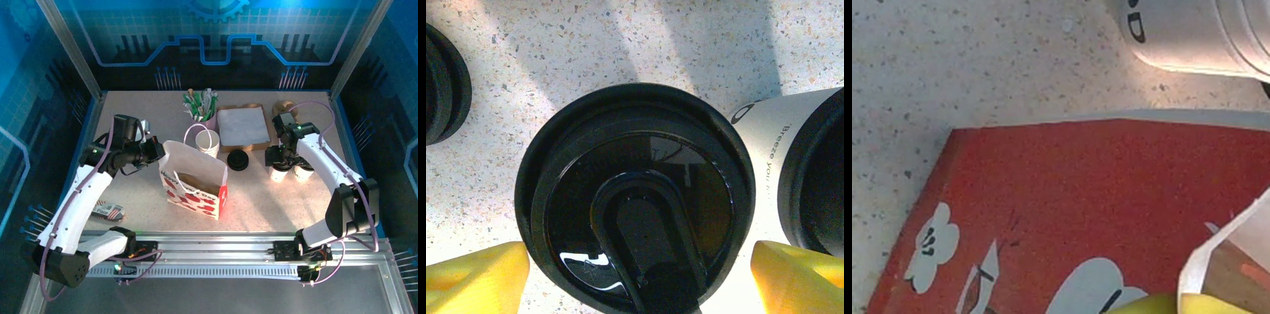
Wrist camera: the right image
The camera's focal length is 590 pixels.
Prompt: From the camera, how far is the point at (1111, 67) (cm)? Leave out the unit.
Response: 35.1

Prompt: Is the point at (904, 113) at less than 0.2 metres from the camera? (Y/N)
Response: N

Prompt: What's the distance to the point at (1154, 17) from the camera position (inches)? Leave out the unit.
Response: 12.0

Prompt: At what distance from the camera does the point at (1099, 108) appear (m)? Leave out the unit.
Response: 0.349

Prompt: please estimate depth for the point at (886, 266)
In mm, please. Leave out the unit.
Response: 311

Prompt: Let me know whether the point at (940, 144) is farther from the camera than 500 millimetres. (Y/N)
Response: N

